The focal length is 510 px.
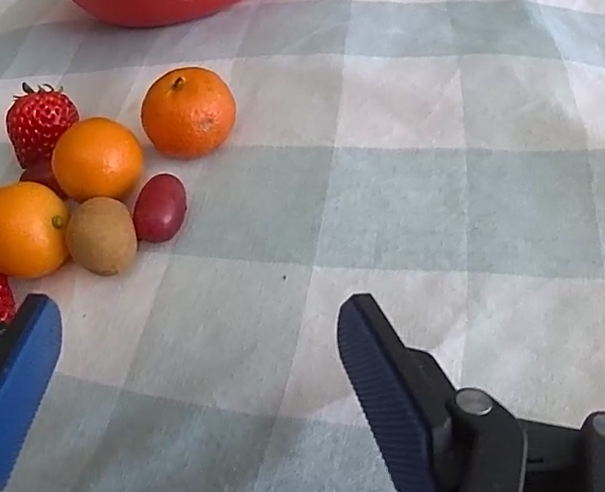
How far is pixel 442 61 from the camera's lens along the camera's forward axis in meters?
0.217

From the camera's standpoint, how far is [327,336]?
0.528 ft

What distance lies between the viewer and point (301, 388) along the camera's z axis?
0.152m

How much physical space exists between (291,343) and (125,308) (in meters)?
0.062

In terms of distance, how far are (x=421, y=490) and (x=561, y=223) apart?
129 millimetres

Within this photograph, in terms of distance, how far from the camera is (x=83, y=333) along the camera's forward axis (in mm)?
170

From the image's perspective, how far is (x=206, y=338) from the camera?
0.165 metres

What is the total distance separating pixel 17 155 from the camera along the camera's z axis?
22.4cm

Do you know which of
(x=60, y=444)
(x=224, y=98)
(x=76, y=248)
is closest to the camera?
(x=60, y=444)

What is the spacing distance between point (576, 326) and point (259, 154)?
0.140m

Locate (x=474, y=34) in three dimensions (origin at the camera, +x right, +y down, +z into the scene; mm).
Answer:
(90, -100, 224)

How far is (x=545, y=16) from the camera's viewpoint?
22.7cm

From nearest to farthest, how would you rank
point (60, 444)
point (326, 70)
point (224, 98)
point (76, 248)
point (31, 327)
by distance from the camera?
1. point (31, 327)
2. point (60, 444)
3. point (76, 248)
4. point (224, 98)
5. point (326, 70)

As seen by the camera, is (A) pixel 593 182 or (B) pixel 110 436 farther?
(A) pixel 593 182

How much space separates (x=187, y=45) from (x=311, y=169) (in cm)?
11.1

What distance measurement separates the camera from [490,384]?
0.145 metres

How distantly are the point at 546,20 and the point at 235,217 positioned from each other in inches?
7.60

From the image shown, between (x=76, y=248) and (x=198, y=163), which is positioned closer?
(x=76, y=248)

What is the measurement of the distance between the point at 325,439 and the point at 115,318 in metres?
0.086

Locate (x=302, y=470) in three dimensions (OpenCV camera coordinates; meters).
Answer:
(0.003, 0.066, 0.137)

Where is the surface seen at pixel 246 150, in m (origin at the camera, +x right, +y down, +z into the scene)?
(-0.023, -0.040, 0.206)

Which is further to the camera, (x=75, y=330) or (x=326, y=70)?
(x=326, y=70)

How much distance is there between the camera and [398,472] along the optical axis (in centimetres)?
8.4
